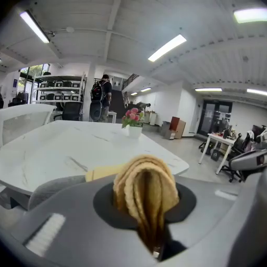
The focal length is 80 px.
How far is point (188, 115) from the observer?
357.1cm

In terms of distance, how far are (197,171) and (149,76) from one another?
12.826ft

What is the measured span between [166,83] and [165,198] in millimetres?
4640

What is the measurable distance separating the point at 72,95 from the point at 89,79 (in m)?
0.902

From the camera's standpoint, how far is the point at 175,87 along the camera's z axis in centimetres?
319.1

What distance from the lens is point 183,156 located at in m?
1.860

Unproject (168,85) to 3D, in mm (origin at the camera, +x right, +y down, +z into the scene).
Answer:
(1822, -2596, 3553)

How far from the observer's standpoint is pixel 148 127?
159.03 inches

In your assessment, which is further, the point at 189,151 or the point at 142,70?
the point at 142,70

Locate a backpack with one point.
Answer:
(98, 102)

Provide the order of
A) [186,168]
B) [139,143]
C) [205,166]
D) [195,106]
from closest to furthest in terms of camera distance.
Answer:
[186,168] → [139,143] → [205,166] → [195,106]

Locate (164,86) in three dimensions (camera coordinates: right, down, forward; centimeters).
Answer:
(172.2, -261.0, 376.0)

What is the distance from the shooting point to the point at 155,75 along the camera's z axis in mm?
3127

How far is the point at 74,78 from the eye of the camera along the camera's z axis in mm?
2030

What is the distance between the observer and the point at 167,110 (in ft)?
12.428

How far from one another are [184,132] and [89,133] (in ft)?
15.167

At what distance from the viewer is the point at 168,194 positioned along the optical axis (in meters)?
0.063

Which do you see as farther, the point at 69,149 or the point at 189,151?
the point at 189,151
